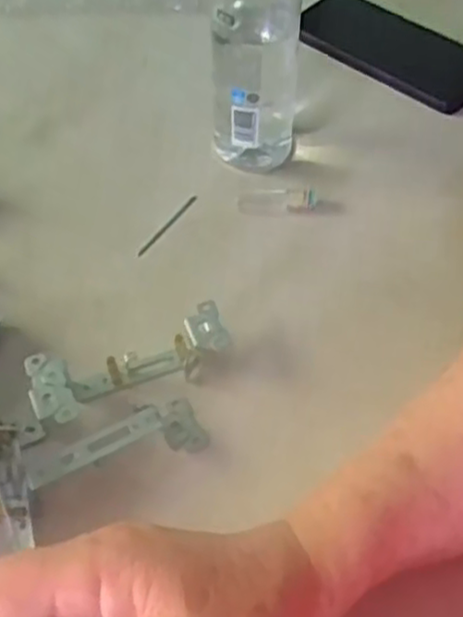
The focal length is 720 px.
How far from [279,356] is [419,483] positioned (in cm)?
13.0

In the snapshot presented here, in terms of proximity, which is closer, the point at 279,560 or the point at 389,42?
the point at 279,560

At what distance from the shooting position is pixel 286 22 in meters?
0.44

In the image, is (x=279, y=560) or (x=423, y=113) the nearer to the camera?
(x=279, y=560)

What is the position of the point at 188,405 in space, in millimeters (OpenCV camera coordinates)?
(-23, 53, 398)

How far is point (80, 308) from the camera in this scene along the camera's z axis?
44.1cm

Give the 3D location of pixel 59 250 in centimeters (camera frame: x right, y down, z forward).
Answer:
(-10.9, -3.7, 46.3)

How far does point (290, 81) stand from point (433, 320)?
20.1cm

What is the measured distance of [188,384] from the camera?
404 millimetres

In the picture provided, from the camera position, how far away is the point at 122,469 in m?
0.38

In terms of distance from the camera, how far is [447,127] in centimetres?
53.0

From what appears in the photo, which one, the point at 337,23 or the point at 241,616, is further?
the point at 337,23

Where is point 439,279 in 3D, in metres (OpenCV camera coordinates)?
(0.130, -0.018, 0.445)

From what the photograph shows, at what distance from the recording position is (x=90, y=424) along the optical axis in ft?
1.29

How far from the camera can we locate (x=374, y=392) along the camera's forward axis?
1.308ft

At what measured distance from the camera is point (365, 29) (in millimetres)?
627

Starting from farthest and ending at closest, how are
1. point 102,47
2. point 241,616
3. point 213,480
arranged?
point 102,47
point 213,480
point 241,616

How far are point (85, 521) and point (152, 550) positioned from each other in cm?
10.6

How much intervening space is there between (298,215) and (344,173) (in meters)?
0.06

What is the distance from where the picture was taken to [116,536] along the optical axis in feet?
0.90

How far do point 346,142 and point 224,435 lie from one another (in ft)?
0.82

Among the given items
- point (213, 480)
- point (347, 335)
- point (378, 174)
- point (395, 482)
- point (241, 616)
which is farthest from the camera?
point (378, 174)

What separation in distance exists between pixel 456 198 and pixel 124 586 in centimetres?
34.3
